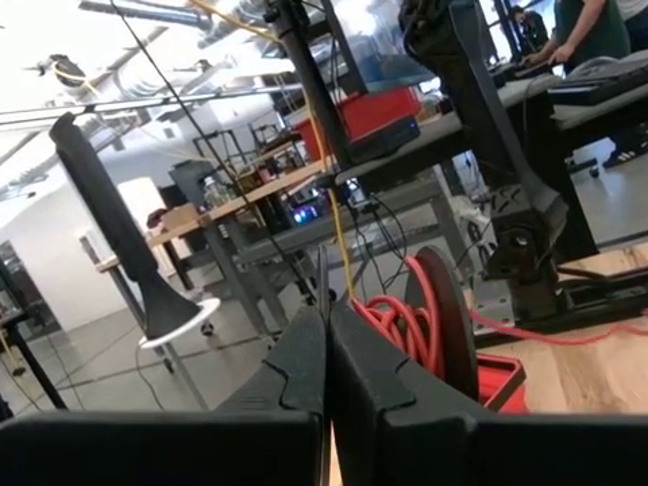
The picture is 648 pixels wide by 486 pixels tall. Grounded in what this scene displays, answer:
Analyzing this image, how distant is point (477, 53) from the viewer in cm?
48.7

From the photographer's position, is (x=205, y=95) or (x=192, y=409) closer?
(x=192, y=409)

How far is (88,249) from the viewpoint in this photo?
498.2 cm

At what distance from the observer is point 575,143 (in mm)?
824

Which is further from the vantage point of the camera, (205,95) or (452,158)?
(205,95)

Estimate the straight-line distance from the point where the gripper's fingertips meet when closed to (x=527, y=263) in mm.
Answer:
467

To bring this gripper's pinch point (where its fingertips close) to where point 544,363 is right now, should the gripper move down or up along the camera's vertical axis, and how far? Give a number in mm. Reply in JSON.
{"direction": "down", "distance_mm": 111}

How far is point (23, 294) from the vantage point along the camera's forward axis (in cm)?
225.3

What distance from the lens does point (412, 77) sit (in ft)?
3.353

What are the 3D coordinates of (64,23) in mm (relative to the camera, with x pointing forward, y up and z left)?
(3537, 1874, 2218)

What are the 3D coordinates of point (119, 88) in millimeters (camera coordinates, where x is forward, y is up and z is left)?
(4621, 1700, 2250)

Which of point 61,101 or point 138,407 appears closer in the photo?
point 138,407

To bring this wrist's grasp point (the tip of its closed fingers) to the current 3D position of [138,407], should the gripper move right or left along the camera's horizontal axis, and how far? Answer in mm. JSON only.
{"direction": "left", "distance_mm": 1267}

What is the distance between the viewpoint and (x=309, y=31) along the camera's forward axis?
0.986 metres

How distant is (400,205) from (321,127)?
1164 millimetres

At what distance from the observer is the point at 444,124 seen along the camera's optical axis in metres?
0.941

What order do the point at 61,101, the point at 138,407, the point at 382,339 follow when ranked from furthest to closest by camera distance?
the point at 61,101
the point at 138,407
the point at 382,339

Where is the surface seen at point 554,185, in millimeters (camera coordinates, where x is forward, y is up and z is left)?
(857, 108, -429)

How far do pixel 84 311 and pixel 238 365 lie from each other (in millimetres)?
3145

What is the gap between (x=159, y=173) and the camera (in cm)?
505.6

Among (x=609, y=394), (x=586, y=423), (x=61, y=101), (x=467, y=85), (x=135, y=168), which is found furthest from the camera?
(x=135, y=168)

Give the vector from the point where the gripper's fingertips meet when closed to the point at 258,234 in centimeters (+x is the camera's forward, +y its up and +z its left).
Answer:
(259.9, 7.4, 41.4)

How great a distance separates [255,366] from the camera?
105.98 inches

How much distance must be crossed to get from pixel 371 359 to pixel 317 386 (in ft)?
0.043

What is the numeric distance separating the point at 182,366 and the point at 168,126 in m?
3.965

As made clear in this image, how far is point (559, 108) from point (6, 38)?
409.6 cm
